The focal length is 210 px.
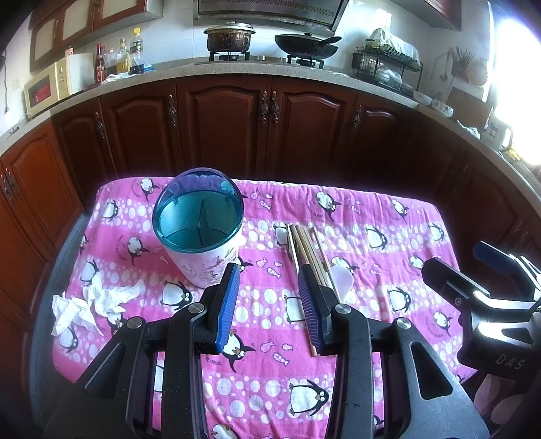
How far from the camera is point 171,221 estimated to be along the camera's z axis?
26.8 cm

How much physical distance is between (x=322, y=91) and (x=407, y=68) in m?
1.002

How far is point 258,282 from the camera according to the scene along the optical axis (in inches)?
12.55

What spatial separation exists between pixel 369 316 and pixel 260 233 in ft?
0.808

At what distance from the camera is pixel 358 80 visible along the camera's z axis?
2.314 feet

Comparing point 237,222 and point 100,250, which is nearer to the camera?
point 237,222

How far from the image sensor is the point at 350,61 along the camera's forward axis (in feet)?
3.486

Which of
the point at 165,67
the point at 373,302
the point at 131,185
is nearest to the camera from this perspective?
the point at 373,302

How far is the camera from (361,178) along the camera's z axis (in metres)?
1.110

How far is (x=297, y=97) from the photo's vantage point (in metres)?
0.775

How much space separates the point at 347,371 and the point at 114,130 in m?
1.120

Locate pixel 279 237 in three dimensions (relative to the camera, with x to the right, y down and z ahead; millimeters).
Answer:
(22, 32, 389)

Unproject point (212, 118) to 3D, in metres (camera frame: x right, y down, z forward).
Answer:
(-0.236, -0.443, 0.801)

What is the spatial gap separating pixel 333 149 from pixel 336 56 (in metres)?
0.786

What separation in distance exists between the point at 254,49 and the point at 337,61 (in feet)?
1.897

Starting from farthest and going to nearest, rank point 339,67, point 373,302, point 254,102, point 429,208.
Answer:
point 339,67 > point 254,102 > point 429,208 > point 373,302

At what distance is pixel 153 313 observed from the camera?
255 millimetres

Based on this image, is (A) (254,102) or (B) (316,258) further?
(A) (254,102)

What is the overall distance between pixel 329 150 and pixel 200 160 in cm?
64.0

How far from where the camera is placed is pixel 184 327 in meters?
0.068

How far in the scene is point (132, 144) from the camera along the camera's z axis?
80.1 cm

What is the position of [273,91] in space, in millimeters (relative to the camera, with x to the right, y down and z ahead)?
(23, -537, 746)

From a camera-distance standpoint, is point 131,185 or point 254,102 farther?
point 254,102
